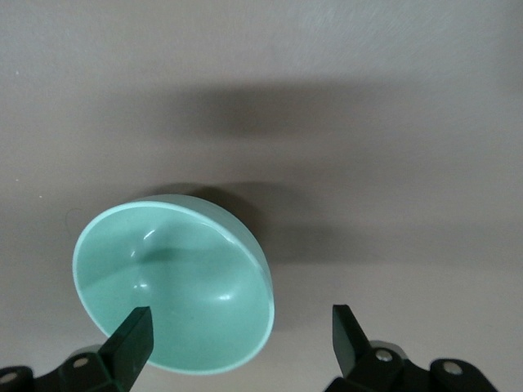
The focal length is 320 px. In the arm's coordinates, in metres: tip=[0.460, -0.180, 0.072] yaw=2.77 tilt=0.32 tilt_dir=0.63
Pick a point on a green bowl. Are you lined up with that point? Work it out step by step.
Green bowl: at (175, 255)
Going straight down, the gripper lands at: (266, 237)
Error right in the image ≈ -0.073 m
Error up in the image ≈ -0.020 m
Image right, in the arm's axes = (cos(yaw), sin(yaw)) = (cos(2.77), sin(2.77)) = (-0.932, 0.363)
Image up, in the arm's axes = (-sin(yaw), cos(yaw)) = (-0.363, -0.932)
Move = error right × image right + error up × image up = -0.073 × (-0.932, 0.363) + (-0.020) × (-0.363, -0.932) = (0.075, -0.008) m
Goal = tip + move = (0.460, -0.180) + (0.075, -0.008) = (0.535, -0.188) m
Distance to move = √(0.075² + (-0.008)²) = 0.075 m
Lined up (within 0.02 m)? 0.075 ≥ 0.02, so no
